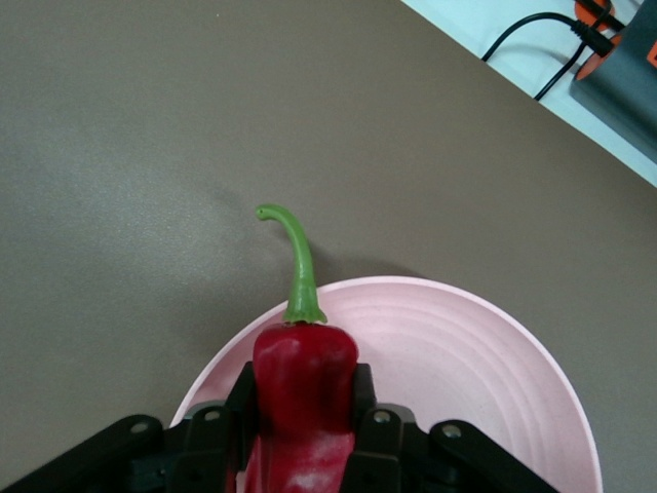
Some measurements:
What is the true 3D distance from the surface at <231, 433> to the pale floor strip located at <513, 73>?
Answer:
About 247 millimeters
Need to know the nearer one: the surface at <231, 433> or the pale floor strip located at <513, 73>.
Answer:
The surface at <231, 433>
How far apart, point to point, are the surface at <127, 367> and the surface at <28, 359>?
Answer:
About 43 millimeters
Is the surface at <488, 247> more than 500 millimeters from where the picture was taken?
Answer:
No
What's the range from the camera to the surface at <224, 423>?
Answer:
About 113 millimeters
